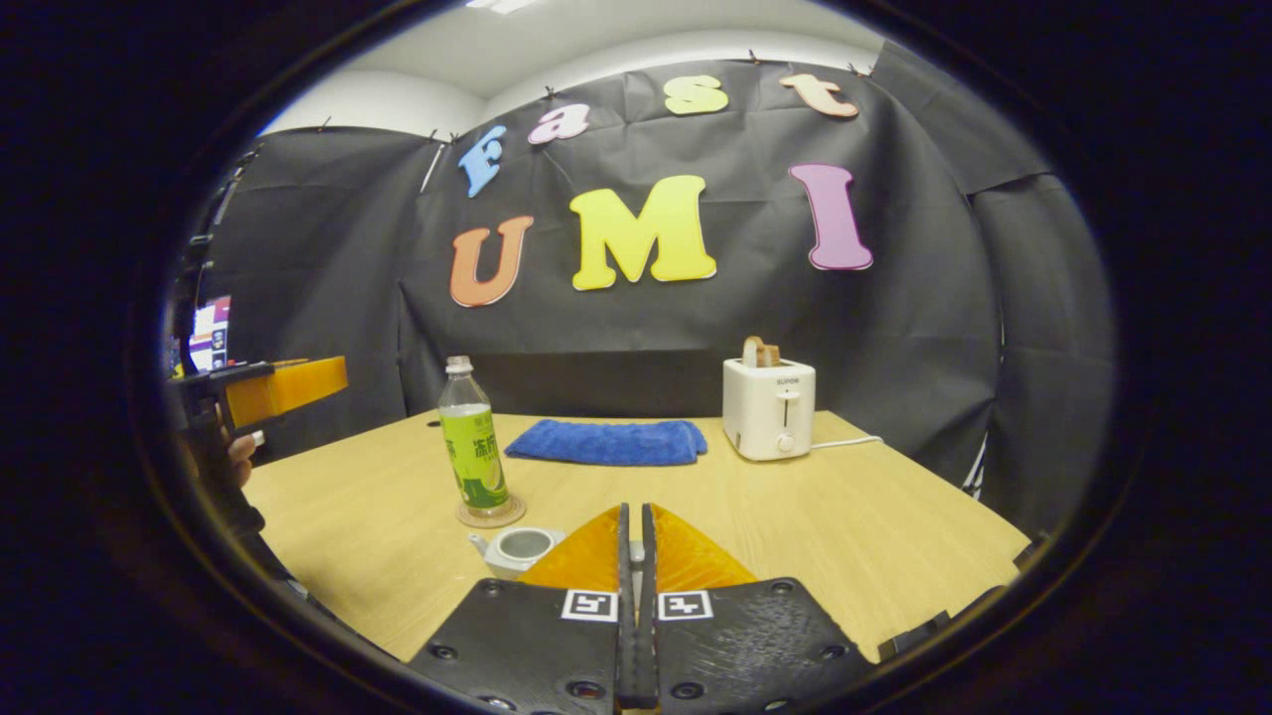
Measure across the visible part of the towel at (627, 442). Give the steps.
True size: about 38.3 cm
Edge pixels: (511, 442), (706, 443)
Size in the image = sqrt((706 - 511)^2 + (443 - 442)^2) = 195 px
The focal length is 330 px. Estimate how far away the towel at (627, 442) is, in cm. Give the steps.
Depth = focal length * true size / size in the image = 330 * 38.3 / 195 = 64.8 cm
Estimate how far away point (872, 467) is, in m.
0.389
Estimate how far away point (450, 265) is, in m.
0.947
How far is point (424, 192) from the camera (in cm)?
89.0
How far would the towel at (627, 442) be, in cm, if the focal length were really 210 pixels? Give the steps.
Depth = focal length * true size / size in the image = 210 * 38.3 / 195 = 41.2 cm
